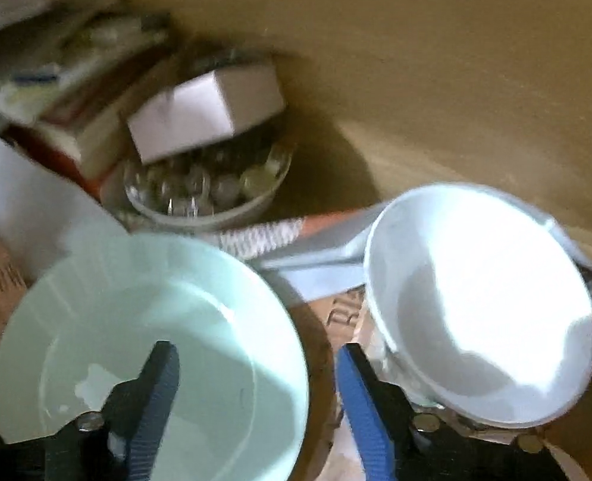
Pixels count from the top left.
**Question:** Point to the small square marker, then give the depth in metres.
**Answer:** not in the image

